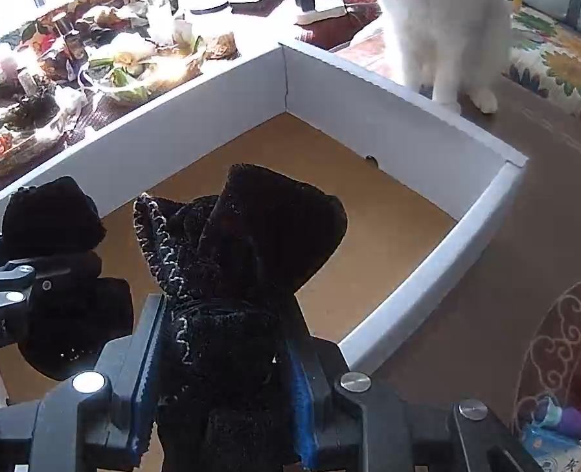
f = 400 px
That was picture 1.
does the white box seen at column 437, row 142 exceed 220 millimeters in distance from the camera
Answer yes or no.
yes
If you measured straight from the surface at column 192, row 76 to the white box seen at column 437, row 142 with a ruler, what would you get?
494 millimeters
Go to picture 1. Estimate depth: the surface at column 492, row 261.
355 millimeters
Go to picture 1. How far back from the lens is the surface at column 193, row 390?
94 millimeters
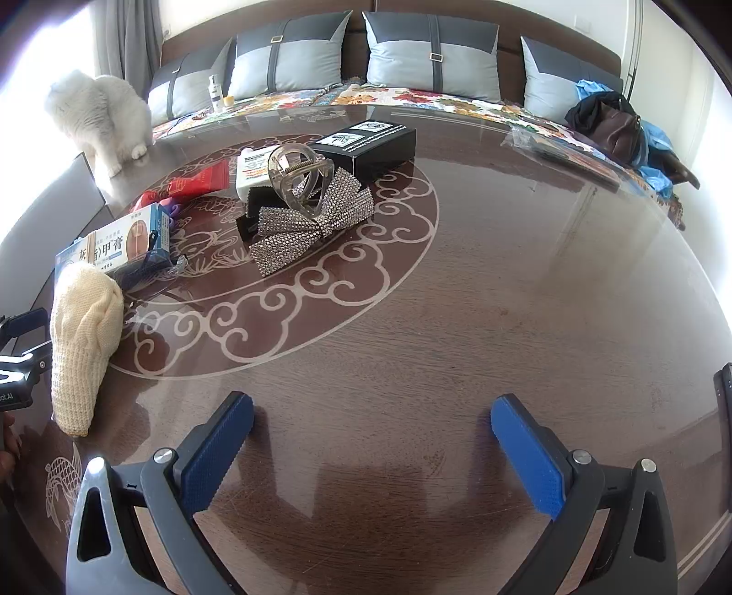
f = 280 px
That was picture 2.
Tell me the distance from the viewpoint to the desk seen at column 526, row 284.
155 millimeters
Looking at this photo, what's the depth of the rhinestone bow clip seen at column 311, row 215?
157 millimeters
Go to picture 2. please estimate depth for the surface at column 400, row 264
162 millimeters
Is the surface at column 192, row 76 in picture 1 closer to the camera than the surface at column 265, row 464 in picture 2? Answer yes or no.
no
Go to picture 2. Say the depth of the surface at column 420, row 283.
154 millimeters
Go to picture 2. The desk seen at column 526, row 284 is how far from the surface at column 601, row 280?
80 millimeters
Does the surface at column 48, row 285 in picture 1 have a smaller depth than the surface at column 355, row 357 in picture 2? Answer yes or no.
no
